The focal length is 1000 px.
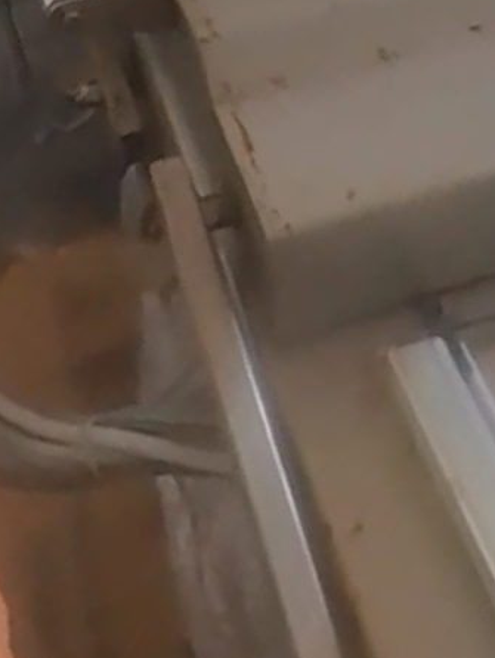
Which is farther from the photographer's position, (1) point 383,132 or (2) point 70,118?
(2) point 70,118

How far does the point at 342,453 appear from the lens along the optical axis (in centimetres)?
50.8

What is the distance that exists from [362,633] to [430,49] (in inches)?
11.66

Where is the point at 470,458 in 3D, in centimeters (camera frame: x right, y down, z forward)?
(10.5, 5.9, 47.8)

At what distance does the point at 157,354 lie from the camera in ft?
4.661

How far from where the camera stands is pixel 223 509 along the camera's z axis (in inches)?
49.44

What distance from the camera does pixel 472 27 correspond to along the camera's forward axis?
530 millimetres

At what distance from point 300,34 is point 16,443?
13.45 inches

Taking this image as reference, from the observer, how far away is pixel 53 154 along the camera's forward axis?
1655mm

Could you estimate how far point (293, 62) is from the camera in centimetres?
51.8

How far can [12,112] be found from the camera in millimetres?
1659

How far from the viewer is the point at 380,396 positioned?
50.9 cm

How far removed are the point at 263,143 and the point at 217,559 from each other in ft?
2.744

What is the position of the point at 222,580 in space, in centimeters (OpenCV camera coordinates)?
(-2.9, 29.2, 123.6)

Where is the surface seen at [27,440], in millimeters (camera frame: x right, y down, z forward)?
(-146, 72, 688)

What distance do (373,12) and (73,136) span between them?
1.182 meters

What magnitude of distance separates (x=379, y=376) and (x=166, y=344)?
92.4cm

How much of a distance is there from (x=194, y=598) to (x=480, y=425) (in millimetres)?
814

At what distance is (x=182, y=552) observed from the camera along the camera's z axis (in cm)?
125.7
